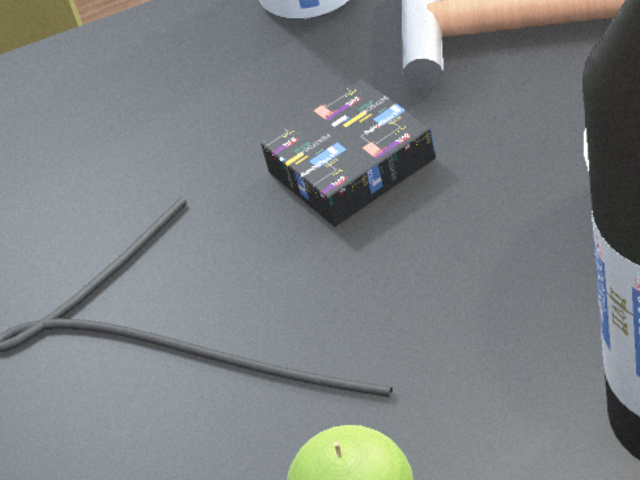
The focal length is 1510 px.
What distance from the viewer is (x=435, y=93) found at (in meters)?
0.998

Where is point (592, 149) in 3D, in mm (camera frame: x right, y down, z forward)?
(117, -39, 644)

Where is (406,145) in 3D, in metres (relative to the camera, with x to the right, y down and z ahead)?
(0.053, -0.058, 0.931)

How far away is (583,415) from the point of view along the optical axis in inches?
31.56

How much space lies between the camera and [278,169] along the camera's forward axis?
955 millimetres

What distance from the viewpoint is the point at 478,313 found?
0.863 meters

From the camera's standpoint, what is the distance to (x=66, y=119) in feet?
3.439

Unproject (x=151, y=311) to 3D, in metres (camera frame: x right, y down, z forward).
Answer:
(-0.101, 0.043, 0.910)

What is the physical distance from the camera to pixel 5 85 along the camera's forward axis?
1.086 m

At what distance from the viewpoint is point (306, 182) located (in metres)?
0.925

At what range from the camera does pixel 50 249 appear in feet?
3.160

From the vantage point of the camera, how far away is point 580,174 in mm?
923
